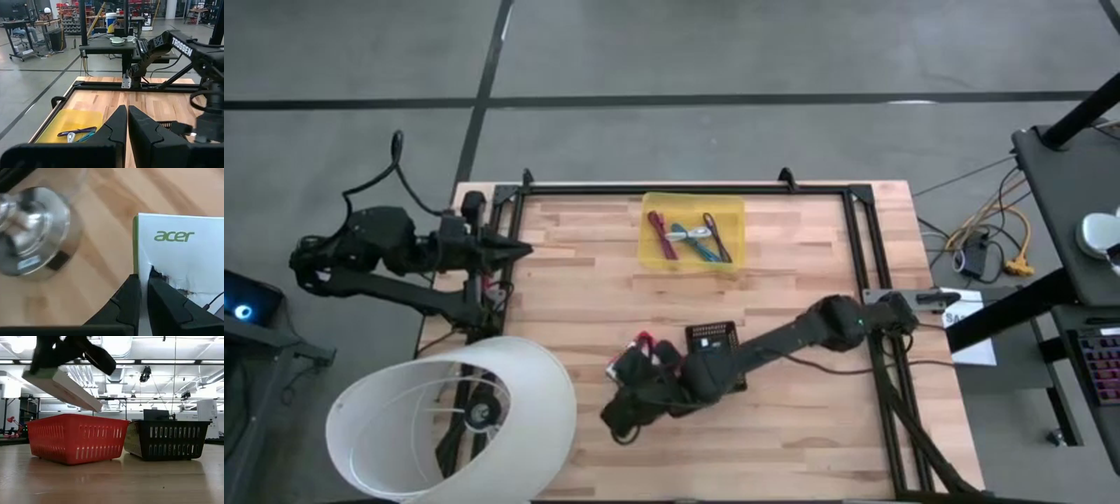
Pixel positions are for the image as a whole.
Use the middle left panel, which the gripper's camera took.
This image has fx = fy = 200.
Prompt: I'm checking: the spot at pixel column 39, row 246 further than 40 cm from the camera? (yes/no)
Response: No.

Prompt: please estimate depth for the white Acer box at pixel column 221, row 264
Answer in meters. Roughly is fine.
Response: ~0.10 m.

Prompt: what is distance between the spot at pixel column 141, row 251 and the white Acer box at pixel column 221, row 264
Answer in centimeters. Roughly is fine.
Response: ~4 cm.

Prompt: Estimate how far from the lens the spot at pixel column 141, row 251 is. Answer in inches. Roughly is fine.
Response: ~4 in.

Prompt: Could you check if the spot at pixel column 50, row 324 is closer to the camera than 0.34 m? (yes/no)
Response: Yes.

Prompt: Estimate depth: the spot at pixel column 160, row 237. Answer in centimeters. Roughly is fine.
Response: ~10 cm.

